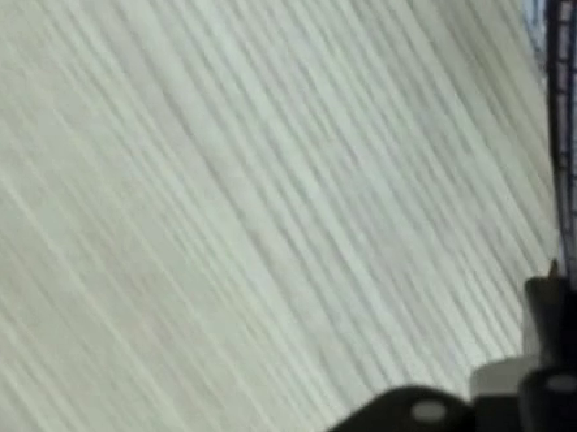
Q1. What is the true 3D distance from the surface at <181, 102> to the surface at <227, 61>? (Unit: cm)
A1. 1.5

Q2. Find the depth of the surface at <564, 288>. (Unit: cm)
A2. 15.5

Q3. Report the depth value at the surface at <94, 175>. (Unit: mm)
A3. 244

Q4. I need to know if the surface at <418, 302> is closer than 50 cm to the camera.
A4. Yes

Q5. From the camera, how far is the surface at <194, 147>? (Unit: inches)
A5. 9.3

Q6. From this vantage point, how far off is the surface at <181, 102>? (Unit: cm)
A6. 23.3

